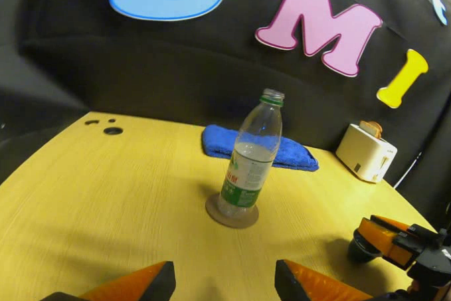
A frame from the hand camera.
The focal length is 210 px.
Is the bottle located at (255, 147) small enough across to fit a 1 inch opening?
No.
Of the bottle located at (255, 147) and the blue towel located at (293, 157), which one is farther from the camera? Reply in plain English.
I'd go with the blue towel.
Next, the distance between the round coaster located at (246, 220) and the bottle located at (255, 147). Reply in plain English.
My estimate is 6.4 inches.
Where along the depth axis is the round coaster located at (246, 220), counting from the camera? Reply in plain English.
Roughly 14.4 inches from the viewpoint.
